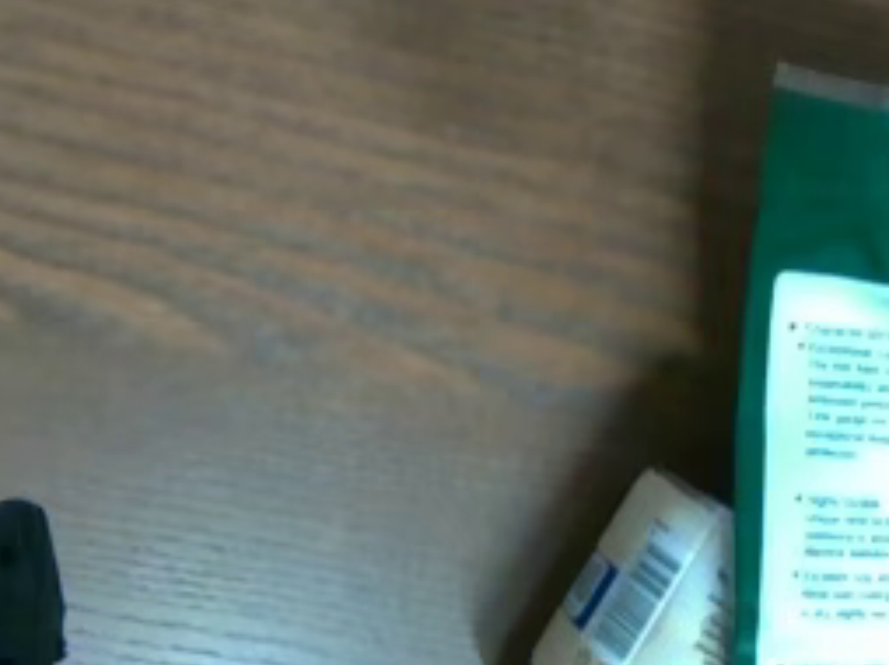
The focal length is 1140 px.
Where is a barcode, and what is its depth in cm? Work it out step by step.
Position in the image: (638, 593)
Edge pixels: (600, 653), (670, 548)
Apparent size = sqrt((670 - 600)**2 + (653 - 548)**2) = 126 px
Real size ~ 2.9 cm
Distance from the camera = focal length * real size / apparent size = 1140 * 2.9 / 126 = 26.2 cm
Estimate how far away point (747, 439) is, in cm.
23.8
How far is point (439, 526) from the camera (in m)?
0.31
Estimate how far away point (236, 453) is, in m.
0.31
